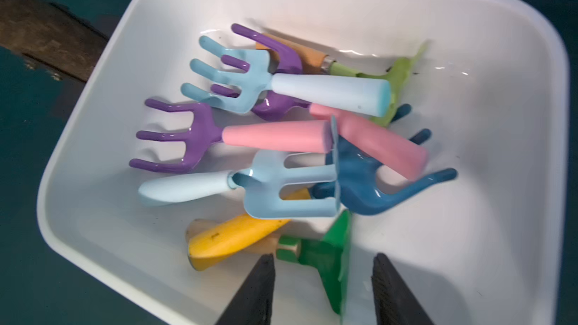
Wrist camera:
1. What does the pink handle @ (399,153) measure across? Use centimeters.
2.1 centimetres
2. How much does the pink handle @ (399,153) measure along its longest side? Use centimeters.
9.0 centimetres
